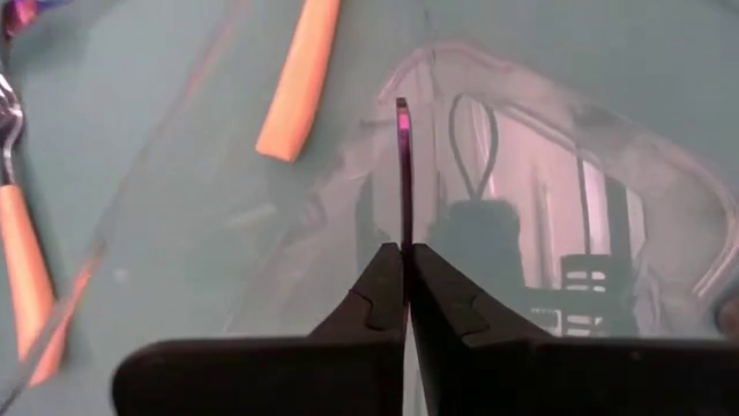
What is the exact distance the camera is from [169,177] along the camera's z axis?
198 mm

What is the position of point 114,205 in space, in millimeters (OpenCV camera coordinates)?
(-142, -2, 208)

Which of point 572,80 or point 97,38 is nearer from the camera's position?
point 572,80

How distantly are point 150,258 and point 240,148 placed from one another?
0.08 metres

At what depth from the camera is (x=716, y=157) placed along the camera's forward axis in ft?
0.43

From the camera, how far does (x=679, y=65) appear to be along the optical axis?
137mm

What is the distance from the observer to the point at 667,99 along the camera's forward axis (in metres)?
0.14

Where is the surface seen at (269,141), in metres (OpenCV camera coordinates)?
(-0.044, -0.030, 0.166)

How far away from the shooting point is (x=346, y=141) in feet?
0.56

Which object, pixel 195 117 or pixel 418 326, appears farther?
pixel 195 117

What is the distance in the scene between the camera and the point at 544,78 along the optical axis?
0.491 feet

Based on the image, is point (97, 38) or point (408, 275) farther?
point (97, 38)

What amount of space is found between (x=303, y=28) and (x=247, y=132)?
0.06m

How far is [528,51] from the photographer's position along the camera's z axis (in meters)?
0.15

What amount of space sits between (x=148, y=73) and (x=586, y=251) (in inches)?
9.24

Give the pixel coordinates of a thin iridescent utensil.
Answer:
(403, 173)

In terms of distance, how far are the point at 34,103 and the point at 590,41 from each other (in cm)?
30.8

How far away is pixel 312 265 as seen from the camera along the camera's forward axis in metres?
0.17
